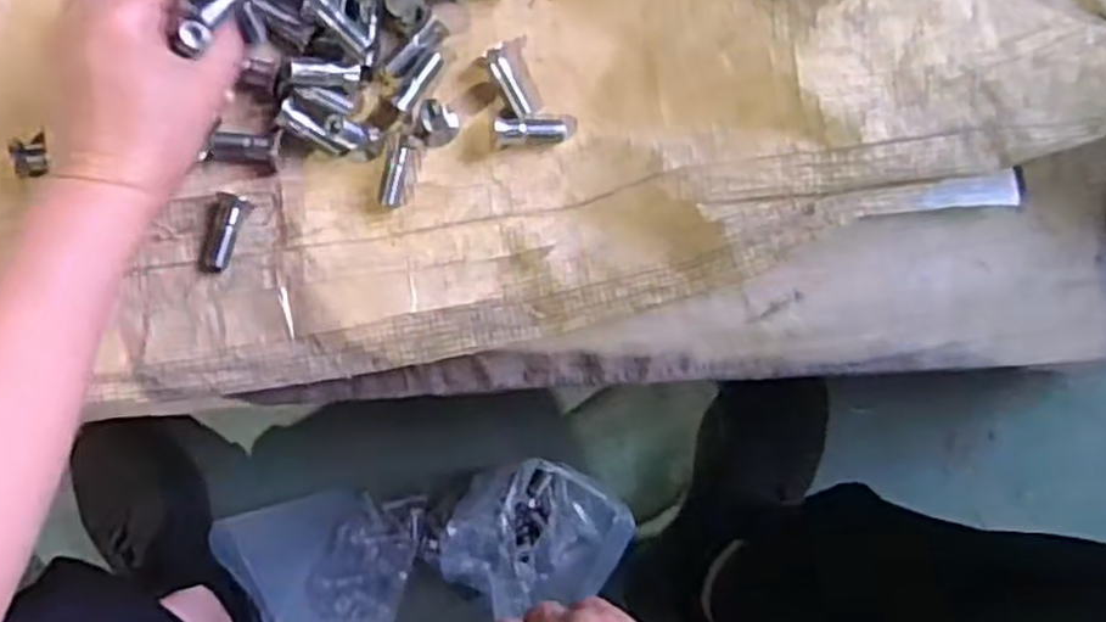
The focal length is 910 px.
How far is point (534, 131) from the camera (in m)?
0.423
